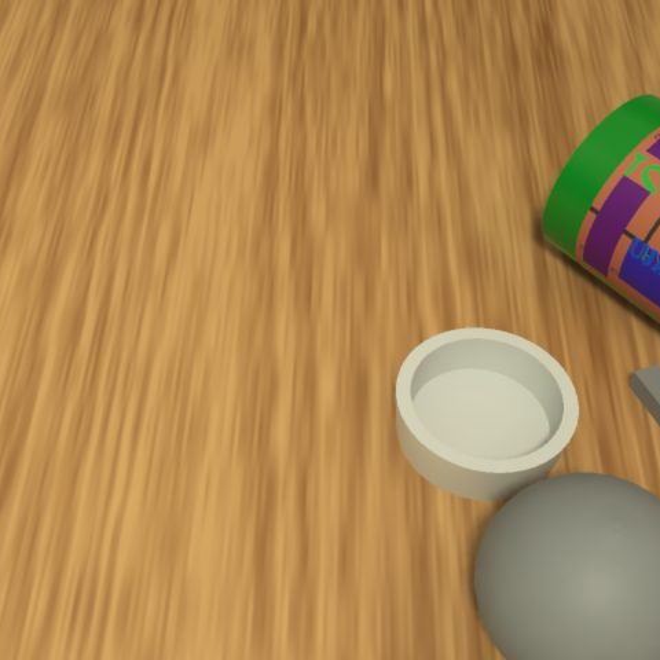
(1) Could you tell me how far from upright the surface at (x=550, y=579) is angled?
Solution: approx. 52°
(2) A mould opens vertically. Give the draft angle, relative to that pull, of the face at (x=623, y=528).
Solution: approx. 84°
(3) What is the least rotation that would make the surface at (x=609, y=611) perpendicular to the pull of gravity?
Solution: approx. 37°
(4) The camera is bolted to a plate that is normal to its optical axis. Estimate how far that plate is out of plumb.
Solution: approx. 50°
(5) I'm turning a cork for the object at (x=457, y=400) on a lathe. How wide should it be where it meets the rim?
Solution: approx. 2 inches
